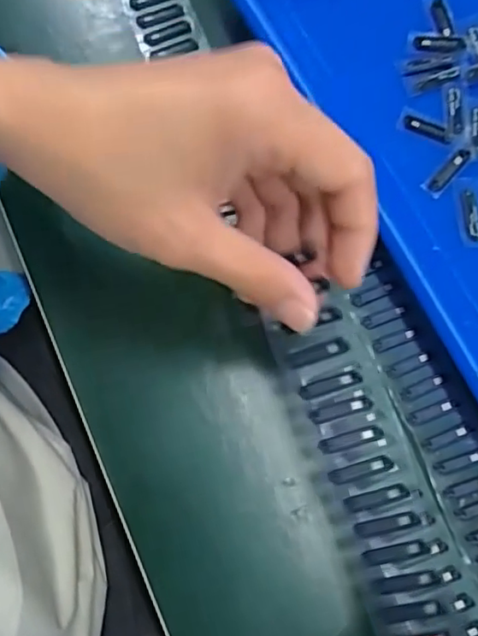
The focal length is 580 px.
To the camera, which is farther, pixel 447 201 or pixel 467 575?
pixel 447 201

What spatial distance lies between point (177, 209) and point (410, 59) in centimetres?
21.1

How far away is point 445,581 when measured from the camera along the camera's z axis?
26.8 centimetres

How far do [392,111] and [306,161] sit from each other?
15.8cm

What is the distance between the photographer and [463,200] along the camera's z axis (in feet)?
1.03

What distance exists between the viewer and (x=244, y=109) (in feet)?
0.61

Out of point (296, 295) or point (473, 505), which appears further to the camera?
point (473, 505)

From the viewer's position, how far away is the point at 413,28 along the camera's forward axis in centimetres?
34.5

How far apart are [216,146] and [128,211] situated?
3.6cm

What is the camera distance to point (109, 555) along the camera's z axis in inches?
18.37

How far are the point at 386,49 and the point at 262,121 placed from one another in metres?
0.19

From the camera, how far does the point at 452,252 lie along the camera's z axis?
0.31m

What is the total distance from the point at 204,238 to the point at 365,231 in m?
0.06

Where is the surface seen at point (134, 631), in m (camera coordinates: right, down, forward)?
(-0.084, 0.253, 0.446)

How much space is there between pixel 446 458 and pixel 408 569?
0.06 metres

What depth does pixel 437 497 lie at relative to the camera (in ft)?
0.91

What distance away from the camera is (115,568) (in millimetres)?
463

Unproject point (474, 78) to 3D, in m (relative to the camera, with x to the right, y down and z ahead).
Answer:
(0.128, -0.130, 0.335)

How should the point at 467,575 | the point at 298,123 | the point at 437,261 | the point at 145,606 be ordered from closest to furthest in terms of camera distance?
the point at 298,123, the point at 467,575, the point at 437,261, the point at 145,606

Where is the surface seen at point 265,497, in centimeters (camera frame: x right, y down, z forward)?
(1.3, 8.8, 27.8)

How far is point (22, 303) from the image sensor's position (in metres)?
0.47

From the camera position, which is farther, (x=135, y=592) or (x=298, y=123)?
(x=135, y=592)

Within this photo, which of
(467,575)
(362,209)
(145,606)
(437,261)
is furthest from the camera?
(145,606)
